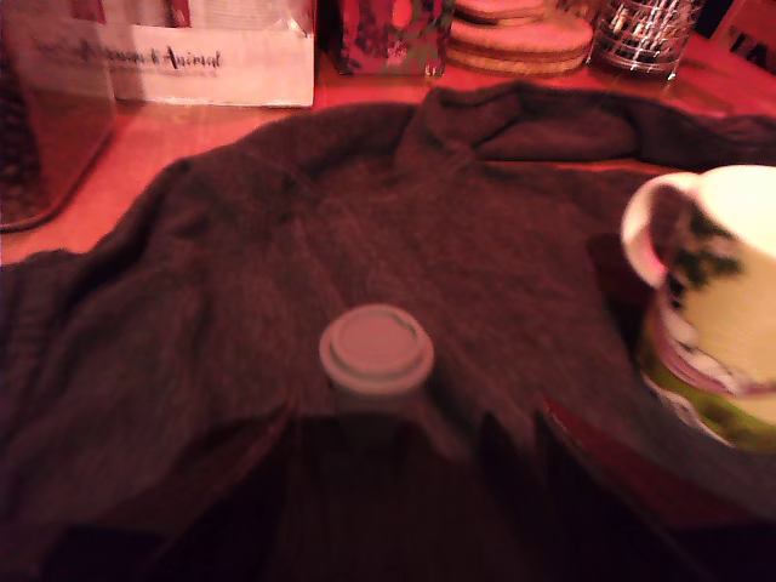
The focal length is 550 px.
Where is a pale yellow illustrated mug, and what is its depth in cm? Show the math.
Location: (707, 351)
Edges: (698, 175), (698, 428)
Size in the image = 428 - 175 = 253 px
Real size ≈ 9.4 cm
Depth = focal length * real size / size in the image = 550 * 9.4 / 253 = 20.4 cm
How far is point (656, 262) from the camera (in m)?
0.252
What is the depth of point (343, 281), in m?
0.250
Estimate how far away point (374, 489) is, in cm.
17.8
